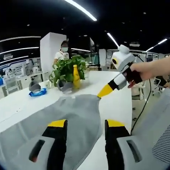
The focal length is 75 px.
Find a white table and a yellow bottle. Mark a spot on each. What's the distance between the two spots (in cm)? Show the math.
White table: at (119, 102), depth ≈ 40.1 cm
Yellow bottle: at (74, 76), depth ≈ 61.0 cm
Gap across the image ≈ 34.6 cm
Depth gap = 61.0 - 40.1 = 20.9 cm
Straight-line distance = √(gap across the image² + depth gap²) = √(34.6² + 20.9²) = 40.4 cm
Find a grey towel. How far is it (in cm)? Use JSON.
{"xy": [73, 113], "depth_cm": 33.7}
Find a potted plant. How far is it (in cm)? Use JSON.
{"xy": [65, 71], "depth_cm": 60.8}
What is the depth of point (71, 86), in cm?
58.3
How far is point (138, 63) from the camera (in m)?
0.189
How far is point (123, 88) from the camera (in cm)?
59.1
